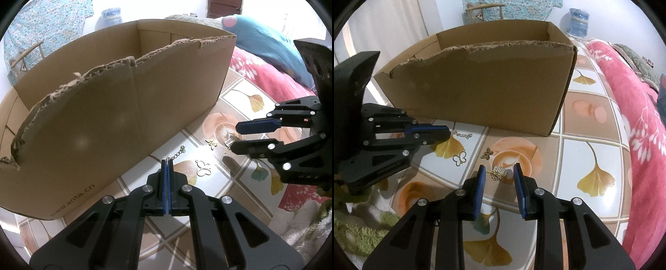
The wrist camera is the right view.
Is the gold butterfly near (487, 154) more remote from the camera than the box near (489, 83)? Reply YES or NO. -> YES
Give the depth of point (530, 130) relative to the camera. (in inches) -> Depth: 6.0 inches.
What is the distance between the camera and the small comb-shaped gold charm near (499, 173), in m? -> Maybe 0.136 metres.
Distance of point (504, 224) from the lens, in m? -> 0.105 metres.
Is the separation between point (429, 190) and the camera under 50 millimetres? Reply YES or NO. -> NO
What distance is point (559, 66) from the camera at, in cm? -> Depth: 7.4 centimetres.
